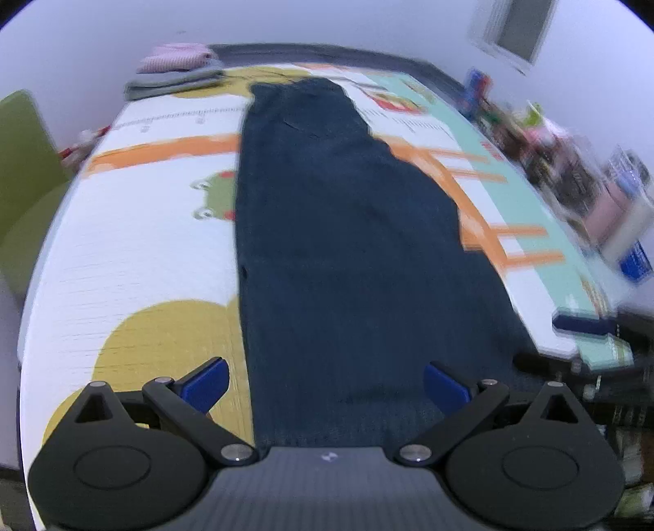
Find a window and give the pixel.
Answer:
(518, 27)

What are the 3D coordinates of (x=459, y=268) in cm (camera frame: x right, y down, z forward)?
(14.2, -2.0, 31.1)

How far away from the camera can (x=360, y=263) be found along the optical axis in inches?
12.28

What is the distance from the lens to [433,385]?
124mm

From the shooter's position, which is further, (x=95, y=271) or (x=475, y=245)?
(x=475, y=245)

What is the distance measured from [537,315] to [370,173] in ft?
0.994

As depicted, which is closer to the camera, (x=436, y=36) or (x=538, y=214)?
(x=538, y=214)

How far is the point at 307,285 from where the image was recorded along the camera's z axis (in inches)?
11.08

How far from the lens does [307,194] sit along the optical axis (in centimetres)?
35.7

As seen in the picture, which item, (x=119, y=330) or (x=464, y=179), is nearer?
(x=119, y=330)

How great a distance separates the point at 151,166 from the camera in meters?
0.380

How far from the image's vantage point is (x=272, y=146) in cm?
39.3

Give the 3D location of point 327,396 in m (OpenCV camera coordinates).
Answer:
(-0.001, 0.084, 0.224)

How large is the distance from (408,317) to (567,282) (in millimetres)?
366

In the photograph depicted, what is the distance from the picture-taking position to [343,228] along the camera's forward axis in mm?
337

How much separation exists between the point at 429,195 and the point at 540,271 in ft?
0.765

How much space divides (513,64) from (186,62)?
1673mm

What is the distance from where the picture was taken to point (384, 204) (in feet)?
1.168
